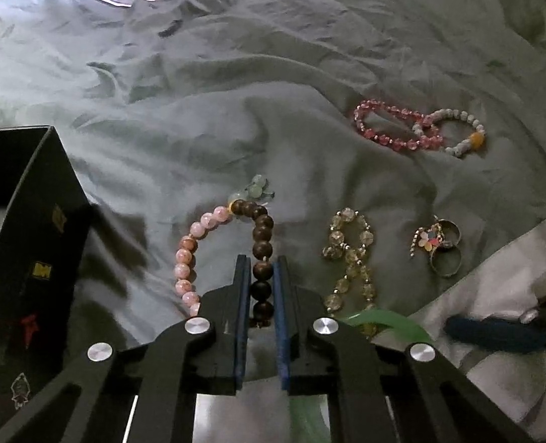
1. Please compute the straight-line distance between the spot at pixel [310, 4] and the bed at pixel [190, 59].
19.5 cm
2. Tell me the distance from the camera to the spot at pixel [67, 117].
17.3 cm
3. Please report the distance between the lens and the spot at pixel [290, 12].
29.8 cm
4. i need the depth for the bed at pixel [190, 59]
22.6 cm
5. Which of the spot at pixel [425, 114] or the spot at pixel [303, 367] is the shorter distance from the camera?
the spot at pixel [303, 367]
6. Quick one: depth of the spot at pixel [219, 82]?
21.9 cm
7. How far away does the spot at pixel [380, 288] sit from the point where this was shot?
15.1 cm
8. Please compute the straight-line distance between the spot at pixel [380, 288] and the spot at pixel [219, 82].
18.3 cm
